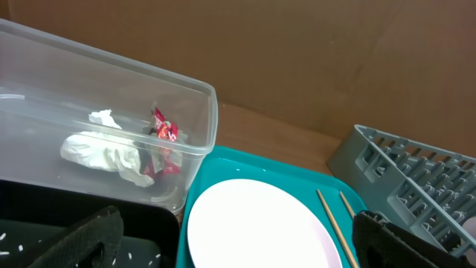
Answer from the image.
**Question:** What distance lies between the white tissue at (103, 152) and the tips of the gripper? Roughly is fine.
**Answer:** 242 mm

**Question:** Where is the plate at (253, 228) relative to my fingertips, in my own frame? Roughly is fine.
**Answer:** Right: 19 mm; down: 165 mm; forward: 148 mm

